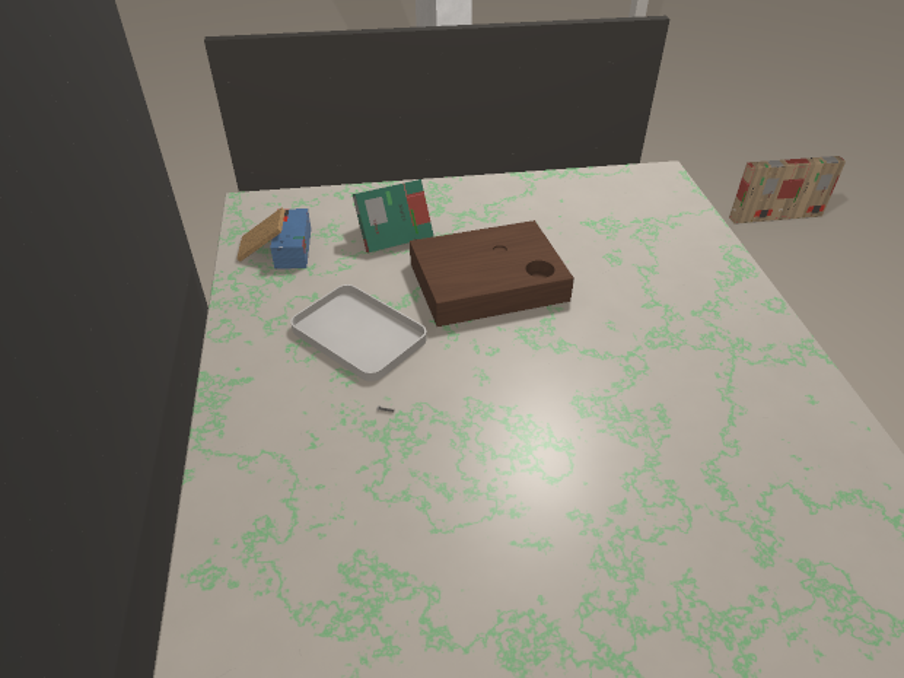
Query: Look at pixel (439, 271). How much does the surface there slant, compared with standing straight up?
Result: roughly 90°
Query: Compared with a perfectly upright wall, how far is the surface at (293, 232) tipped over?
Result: roughly 90°
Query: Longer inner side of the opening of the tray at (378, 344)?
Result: roughly 16cm
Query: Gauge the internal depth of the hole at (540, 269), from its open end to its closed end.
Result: roughly 2cm
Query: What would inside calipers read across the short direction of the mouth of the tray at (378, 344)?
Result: roughly 11cm
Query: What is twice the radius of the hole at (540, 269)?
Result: roughly 4cm
